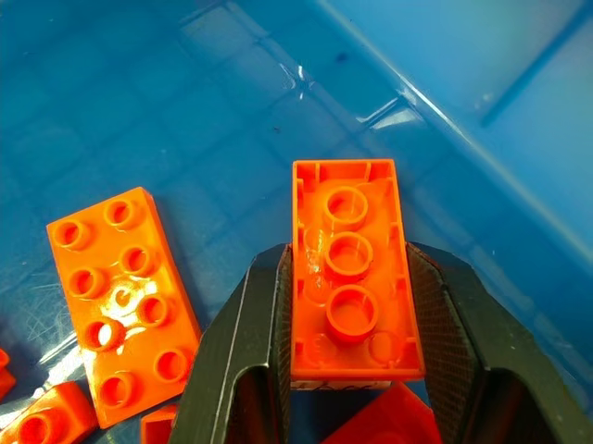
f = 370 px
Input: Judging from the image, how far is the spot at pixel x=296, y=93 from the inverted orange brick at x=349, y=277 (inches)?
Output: 3.2 inches
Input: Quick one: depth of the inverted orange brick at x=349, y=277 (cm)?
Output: 9.1 centimeters
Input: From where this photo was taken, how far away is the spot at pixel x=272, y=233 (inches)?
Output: 4.8 inches
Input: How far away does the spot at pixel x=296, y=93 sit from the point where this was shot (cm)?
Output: 14.0 centimeters
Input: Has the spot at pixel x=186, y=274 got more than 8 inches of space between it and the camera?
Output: no
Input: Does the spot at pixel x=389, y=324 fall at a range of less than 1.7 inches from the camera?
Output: no
